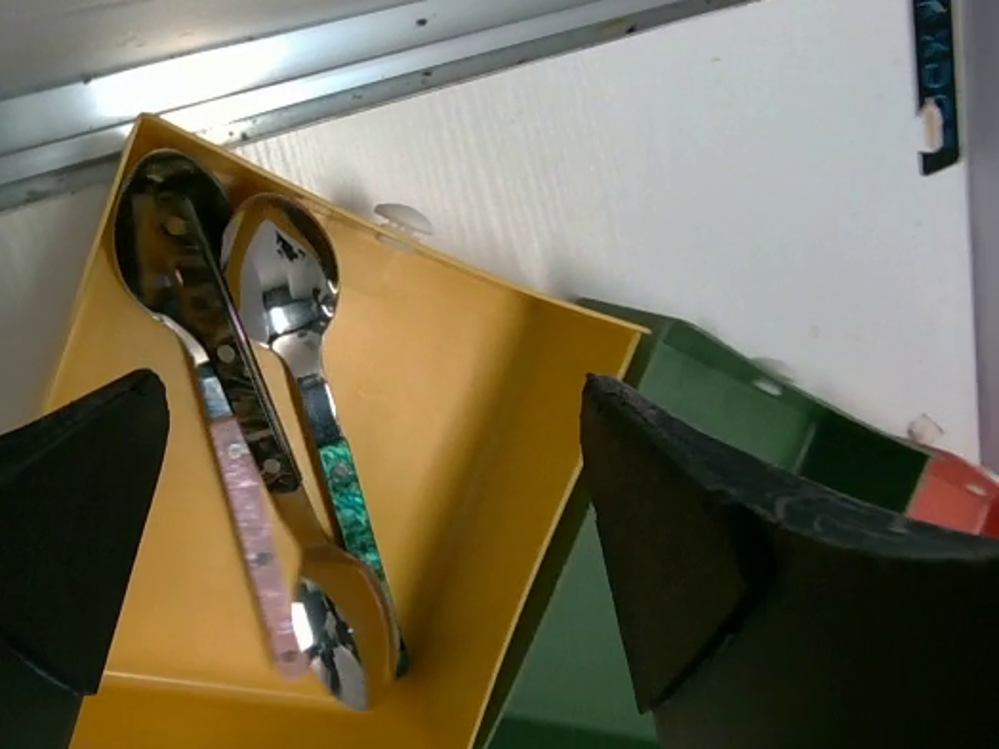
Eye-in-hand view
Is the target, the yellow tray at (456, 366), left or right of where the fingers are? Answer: I'm going with right.
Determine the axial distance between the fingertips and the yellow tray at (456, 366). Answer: About 96 mm along the axis.
